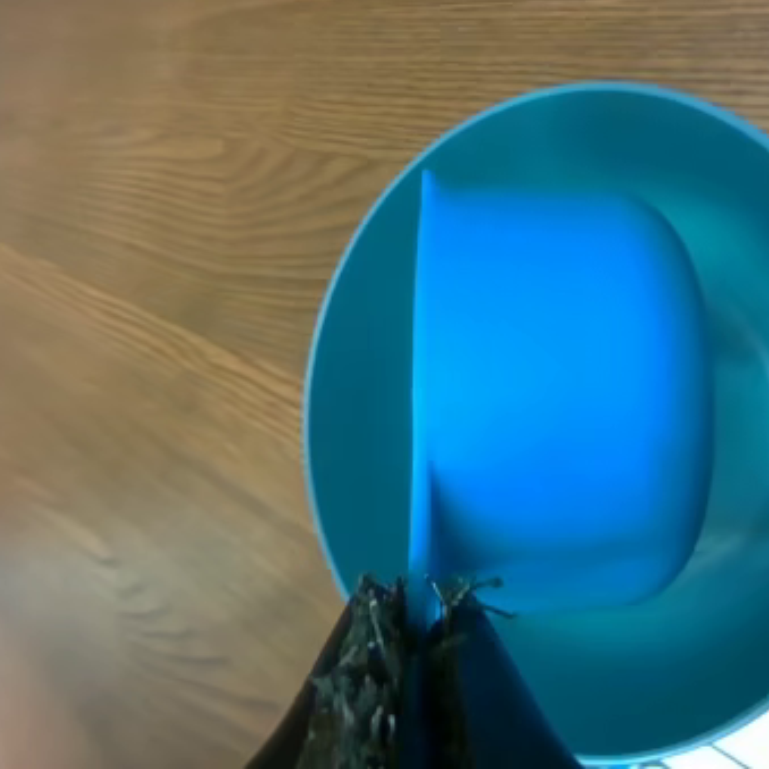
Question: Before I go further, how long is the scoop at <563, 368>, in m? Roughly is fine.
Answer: 0.07

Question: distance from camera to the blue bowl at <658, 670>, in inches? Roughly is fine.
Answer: 8

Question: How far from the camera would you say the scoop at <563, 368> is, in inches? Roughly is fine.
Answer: 4

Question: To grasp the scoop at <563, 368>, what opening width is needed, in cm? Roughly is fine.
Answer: 5

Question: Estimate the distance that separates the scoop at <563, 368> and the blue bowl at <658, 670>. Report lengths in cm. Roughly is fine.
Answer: 12

